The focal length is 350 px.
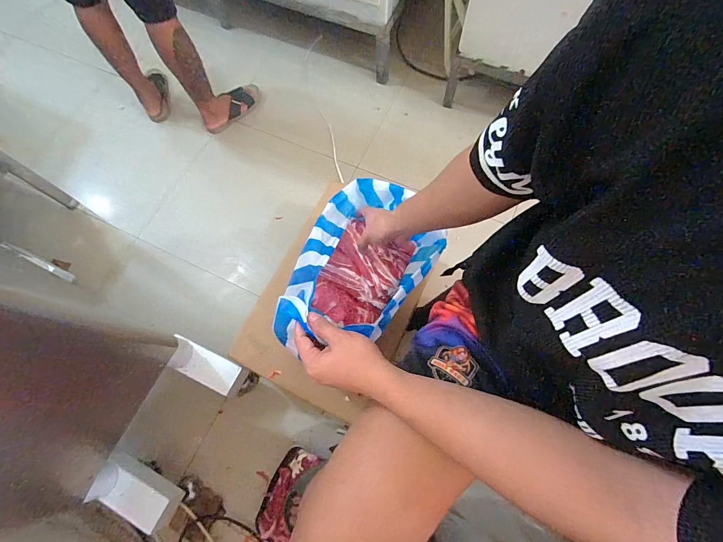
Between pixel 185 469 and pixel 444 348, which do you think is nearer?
pixel 444 348

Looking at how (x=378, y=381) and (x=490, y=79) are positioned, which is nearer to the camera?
(x=378, y=381)

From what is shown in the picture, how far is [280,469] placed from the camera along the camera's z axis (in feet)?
3.256

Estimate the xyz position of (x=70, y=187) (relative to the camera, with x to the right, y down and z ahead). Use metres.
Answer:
(-1.089, -0.311, 1.311)

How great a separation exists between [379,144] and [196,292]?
0.854 m

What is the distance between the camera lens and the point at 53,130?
1.308m

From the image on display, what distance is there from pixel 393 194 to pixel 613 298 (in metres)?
0.507

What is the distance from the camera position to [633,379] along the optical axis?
0.756ft

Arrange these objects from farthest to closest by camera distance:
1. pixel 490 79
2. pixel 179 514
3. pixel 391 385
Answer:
pixel 490 79 > pixel 179 514 > pixel 391 385

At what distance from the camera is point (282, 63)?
1488 millimetres

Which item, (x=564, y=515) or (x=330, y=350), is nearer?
(x=564, y=515)

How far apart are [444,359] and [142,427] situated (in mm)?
981

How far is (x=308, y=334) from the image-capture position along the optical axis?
45.6 cm

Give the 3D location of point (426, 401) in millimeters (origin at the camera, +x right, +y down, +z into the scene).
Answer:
(70, 141, 376)

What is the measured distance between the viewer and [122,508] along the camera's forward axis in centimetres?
82.8

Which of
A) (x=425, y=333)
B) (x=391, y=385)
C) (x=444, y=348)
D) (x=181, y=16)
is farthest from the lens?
(x=181, y=16)

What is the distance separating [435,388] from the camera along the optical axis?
39.0cm

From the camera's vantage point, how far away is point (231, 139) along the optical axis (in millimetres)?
1382

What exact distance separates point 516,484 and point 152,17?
142.1cm

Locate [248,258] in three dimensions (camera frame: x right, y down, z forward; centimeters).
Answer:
(-40.4, -4.5, 125.3)

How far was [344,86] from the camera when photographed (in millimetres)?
1459

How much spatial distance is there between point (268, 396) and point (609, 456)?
947mm

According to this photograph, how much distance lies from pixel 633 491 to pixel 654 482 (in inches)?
0.66
